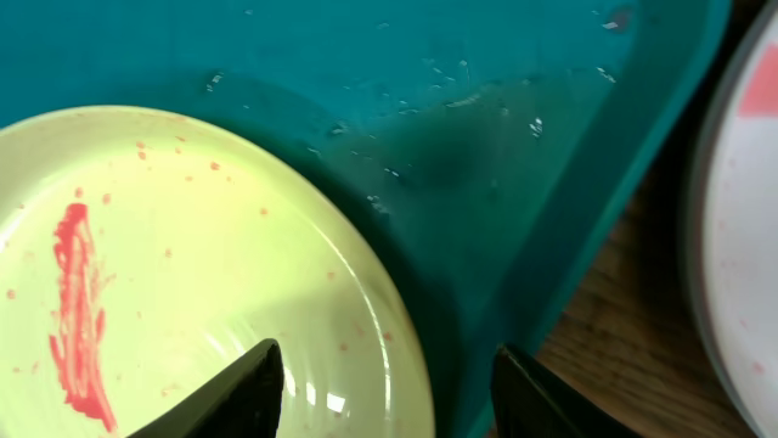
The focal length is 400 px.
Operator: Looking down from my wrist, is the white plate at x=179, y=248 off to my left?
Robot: Yes.
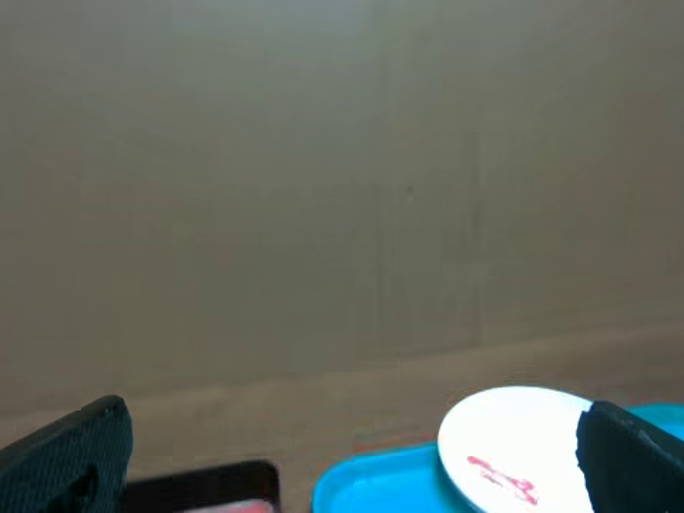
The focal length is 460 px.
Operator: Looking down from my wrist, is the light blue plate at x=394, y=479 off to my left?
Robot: No.
